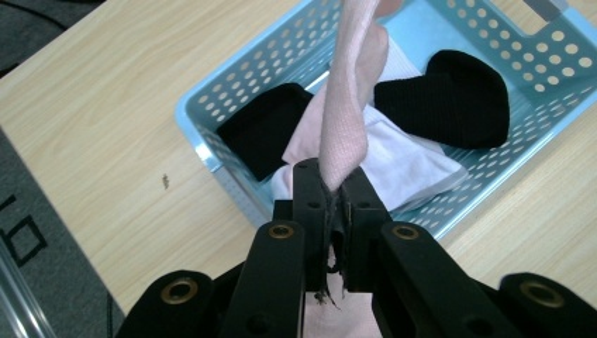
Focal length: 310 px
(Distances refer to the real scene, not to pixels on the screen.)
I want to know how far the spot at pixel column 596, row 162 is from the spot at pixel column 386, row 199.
21.9 centimetres.
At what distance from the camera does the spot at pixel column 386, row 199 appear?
28.3 centimetres.
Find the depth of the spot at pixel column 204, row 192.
31.8 centimetres.
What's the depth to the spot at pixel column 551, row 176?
30.3 centimetres.
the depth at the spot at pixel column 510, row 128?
29.7 centimetres.
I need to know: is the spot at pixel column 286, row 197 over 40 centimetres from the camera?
No.
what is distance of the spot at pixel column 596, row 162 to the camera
30.3 centimetres.
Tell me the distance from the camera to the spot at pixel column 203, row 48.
34.0 centimetres.
